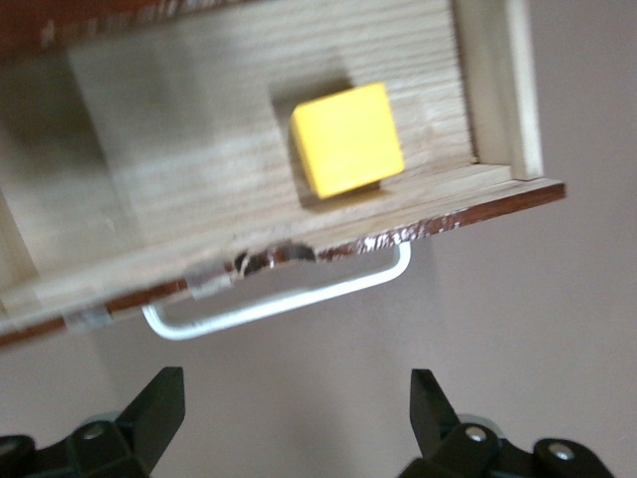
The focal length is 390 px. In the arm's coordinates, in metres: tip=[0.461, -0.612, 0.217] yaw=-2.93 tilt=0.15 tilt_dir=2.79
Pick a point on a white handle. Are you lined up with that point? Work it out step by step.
White handle: at (293, 299)
Where the gripper would land: (282, 268)
Gap right in the image ≈ 0.004 m
Gap up in the image ≈ 0.008 m (measured parallel to the ground, though from here the point appears below the landing spot)
Image right, in the arm's axes = (cos(yaw), sin(yaw)) = (cos(-2.93), sin(-2.93)) = (-0.978, -0.210)
Image up, in the arm's axes = (-sin(yaw), cos(yaw)) = (0.210, -0.978)
Move = gap right · image right + gap up · image up = 0.004 · (-0.978, -0.210) + 0.008 · (0.210, -0.978) = (-0.002, -0.009) m
Goal = tip + move = (0.461, -0.612) + (-0.002, -0.009) = (0.459, -0.621) m
Length of the move = √((-0.002)² + (-0.009)²) = 0.009 m
Lined up (within 0.02 m)? 0.009 < 0.02, so yes
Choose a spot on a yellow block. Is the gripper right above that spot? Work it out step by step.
Yellow block: at (343, 131)
Where the gripper would land: (282, 268)
Gap right in the image ≈ 0.031 m
Gap up in the image ≈ 0.112 m
Image right, in the arm's axes = (cos(yaw), sin(yaw)) = (cos(-2.93), sin(-2.93)) = (-0.978, -0.210)
Image up, in the arm's axes = (-sin(yaw), cos(yaw)) = (0.210, -0.978)
Move = gap right · image right + gap up · image up = 0.031 · (-0.978, -0.210) + 0.112 · (0.210, -0.978) = (-0.007, -0.116) m
Goal = tip + move = (0.461, -0.612) + (-0.007, -0.116) = (0.454, -0.728) m
Length of the move = √((-0.007)² + (-0.116)²) = 0.116 m
Lined up (within 0.02 m)? 0.116 ≥ 0.02, so no
